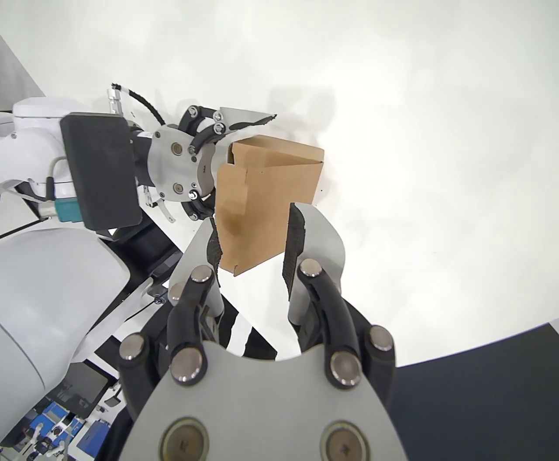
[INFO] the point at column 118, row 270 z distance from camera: 38.1 centimeters
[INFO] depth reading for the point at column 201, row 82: 23.9 centimeters
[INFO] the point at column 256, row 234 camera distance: 14.7 centimeters
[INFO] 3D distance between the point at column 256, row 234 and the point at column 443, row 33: 24.9 centimeters
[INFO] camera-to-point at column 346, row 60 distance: 19.7 centimeters
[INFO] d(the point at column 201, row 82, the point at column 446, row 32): 25.5 centimeters
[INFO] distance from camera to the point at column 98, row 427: 372.2 centimeters
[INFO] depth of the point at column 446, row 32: 16.5 centimeters
